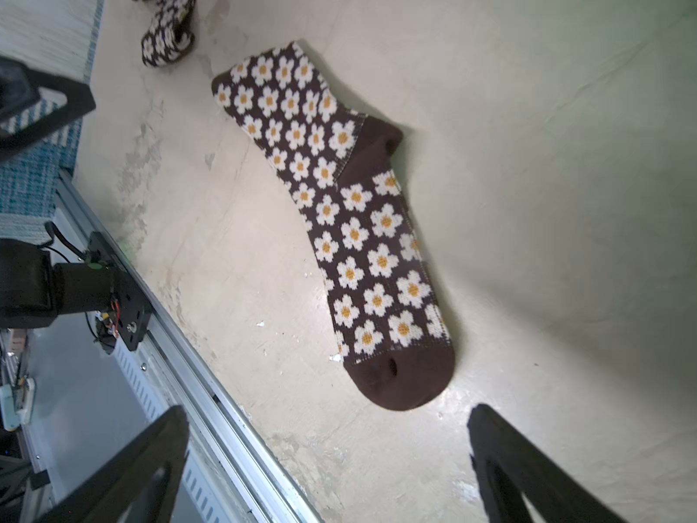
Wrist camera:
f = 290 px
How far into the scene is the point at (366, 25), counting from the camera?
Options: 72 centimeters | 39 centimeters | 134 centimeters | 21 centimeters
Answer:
21 centimeters
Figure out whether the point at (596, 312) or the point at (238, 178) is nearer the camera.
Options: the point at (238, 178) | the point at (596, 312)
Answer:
the point at (596, 312)
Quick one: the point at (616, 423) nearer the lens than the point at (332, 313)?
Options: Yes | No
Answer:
Yes
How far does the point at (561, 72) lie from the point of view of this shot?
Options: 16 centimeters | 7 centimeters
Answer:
16 centimeters
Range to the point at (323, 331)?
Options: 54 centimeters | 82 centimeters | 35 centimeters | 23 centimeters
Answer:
23 centimeters
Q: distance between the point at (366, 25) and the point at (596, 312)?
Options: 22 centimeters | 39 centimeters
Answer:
22 centimeters
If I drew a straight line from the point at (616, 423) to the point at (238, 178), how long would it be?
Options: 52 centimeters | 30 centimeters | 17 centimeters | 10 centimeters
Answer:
30 centimeters
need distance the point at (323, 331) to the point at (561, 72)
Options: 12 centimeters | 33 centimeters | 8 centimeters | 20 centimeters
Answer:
20 centimeters
